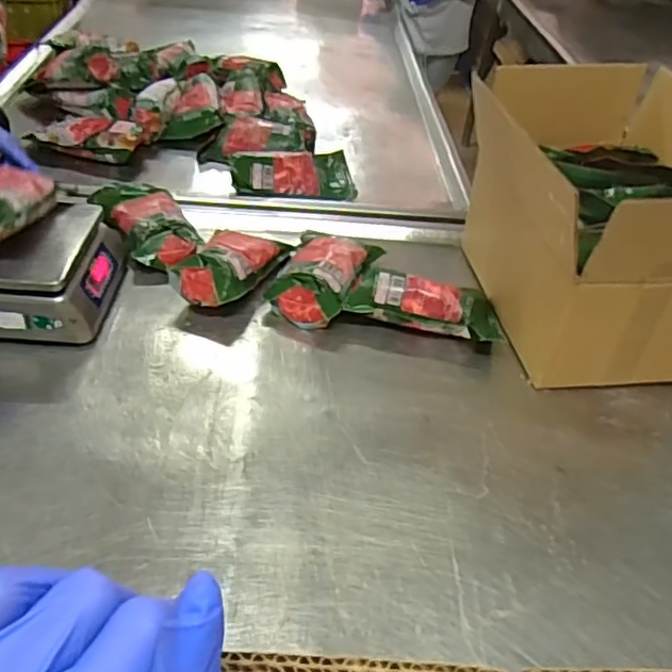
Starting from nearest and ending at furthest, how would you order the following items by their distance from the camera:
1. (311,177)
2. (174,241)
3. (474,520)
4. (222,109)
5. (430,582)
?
(430,582)
(474,520)
(174,241)
(311,177)
(222,109)

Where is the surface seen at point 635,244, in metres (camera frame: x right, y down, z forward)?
(0.366, -0.112, 0.794)

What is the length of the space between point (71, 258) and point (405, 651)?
693 millimetres

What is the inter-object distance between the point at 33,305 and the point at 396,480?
56.6cm

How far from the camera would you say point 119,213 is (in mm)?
1168

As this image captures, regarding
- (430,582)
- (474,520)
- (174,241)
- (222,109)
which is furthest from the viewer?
(222,109)

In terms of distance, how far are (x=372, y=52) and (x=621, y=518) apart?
1788mm

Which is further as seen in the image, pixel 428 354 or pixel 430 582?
pixel 428 354

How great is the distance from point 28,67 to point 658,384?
64.93 inches

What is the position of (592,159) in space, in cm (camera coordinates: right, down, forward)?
(41.4, -28.5, 105.0)

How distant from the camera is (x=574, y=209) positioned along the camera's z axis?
78.0 cm

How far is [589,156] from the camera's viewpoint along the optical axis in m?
1.051

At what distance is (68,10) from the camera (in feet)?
7.069

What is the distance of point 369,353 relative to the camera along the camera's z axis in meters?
0.996

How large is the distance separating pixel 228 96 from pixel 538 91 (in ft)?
2.458

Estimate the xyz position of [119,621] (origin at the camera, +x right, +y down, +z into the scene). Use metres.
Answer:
(-0.053, 0.071, 0.156)

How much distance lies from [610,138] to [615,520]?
68.3 cm

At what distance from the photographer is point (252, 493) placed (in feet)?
2.492

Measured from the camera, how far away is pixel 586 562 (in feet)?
2.463

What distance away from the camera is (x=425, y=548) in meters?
0.737

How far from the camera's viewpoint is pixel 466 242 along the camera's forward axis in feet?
3.952

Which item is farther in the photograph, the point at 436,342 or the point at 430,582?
the point at 436,342

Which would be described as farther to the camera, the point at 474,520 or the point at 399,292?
the point at 399,292
